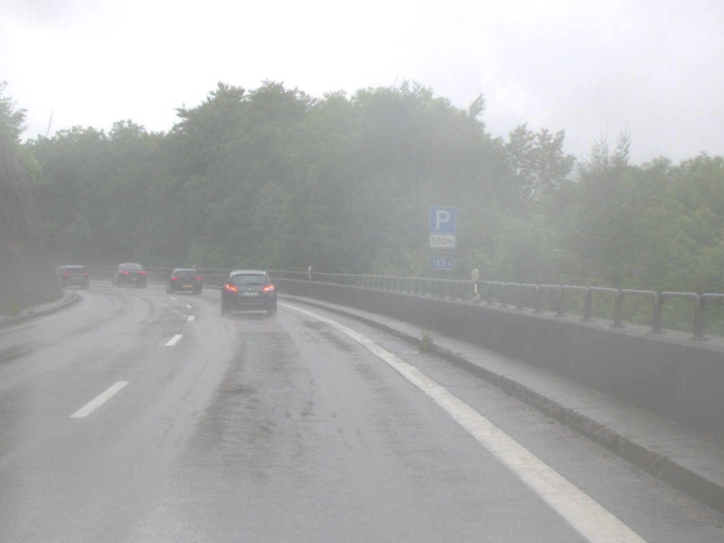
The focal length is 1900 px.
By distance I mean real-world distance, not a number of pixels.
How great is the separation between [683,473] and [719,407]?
94.2 inches

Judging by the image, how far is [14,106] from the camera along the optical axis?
66.4m

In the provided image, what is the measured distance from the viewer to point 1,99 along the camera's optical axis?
66312 millimetres

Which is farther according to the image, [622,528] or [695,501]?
[695,501]

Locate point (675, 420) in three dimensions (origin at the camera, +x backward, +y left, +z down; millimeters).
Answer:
(-16871, -2773, 1311)

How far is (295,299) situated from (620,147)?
11.7 m

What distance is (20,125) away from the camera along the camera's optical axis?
75.4 m

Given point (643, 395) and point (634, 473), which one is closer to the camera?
point (634, 473)

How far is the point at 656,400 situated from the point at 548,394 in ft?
8.79

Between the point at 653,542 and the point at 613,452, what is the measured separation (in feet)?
16.3

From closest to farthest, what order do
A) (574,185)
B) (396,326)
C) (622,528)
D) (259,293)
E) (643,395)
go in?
(622,528)
(643,395)
(396,326)
(259,293)
(574,185)

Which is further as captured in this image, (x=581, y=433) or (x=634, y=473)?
(x=581, y=433)

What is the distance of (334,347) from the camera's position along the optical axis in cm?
4271

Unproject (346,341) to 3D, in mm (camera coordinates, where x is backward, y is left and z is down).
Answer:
(-42733, 355, 1562)

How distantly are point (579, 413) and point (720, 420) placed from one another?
317 cm

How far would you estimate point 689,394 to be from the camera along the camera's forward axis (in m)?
16.7

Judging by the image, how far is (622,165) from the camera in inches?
2401

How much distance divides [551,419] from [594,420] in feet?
5.86

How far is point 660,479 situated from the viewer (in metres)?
13.8

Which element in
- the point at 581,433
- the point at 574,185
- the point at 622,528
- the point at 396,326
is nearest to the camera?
the point at 622,528

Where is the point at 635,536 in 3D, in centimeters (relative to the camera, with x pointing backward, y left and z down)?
(-1081, -156, 149)

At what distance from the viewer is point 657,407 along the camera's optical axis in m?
18.3

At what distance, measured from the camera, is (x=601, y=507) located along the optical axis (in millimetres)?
12068
